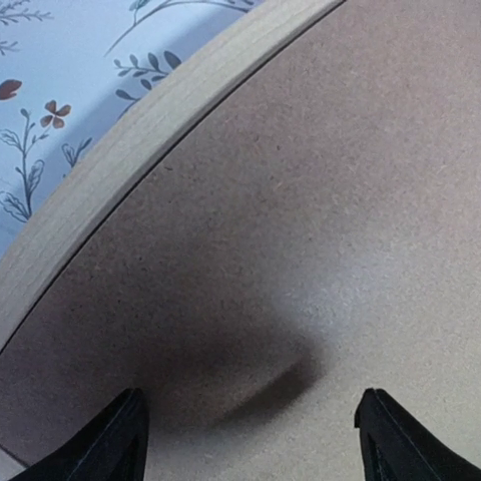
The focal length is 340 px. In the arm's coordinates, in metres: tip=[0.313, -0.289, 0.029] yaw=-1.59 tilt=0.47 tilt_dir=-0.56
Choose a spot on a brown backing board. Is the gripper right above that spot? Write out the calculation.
Brown backing board: pixel (359, 224)
Where the gripper would land: (247, 395)
Gap right in the image ≈ 0.039 m
Gap up in the image ≈ 0.055 m
Image right, in the arm's axes = (cos(yaw), sin(yaw)) = (cos(-1.59), sin(-1.59)) = (-0.019, -1.000)
Image up, in the arm's axes = (-sin(yaw), cos(yaw)) = (1.000, -0.019)
Move = gap right × image right + gap up × image up = 0.039 × (-0.019, -1.000) + 0.055 × (1.000, -0.019) = (0.054, -0.040) m
Goal = tip + move = (0.313, -0.289) + (0.054, -0.040) = (0.367, -0.329) m
Distance to move = √(0.054² + (-0.040)²) = 0.067 m
Lined up (within 0.02 m)? 0.067 ≥ 0.02, so no
